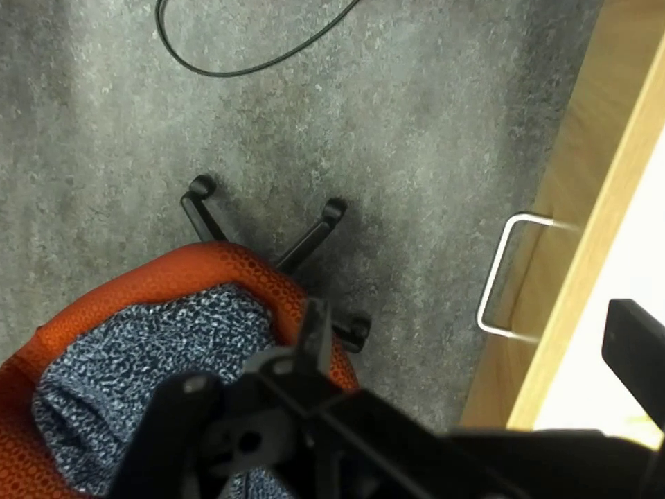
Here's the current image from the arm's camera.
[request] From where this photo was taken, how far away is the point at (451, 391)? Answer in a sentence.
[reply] From where the picture was taken, the point at (451, 391) is about 140 cm away.
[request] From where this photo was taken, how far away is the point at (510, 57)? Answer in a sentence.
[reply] From where the picture was taken, the point at (510, 57) is about 103 cm away.
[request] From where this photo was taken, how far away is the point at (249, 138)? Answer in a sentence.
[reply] From where the picture was taken, the point at (249, 138) is about 127 cm away.
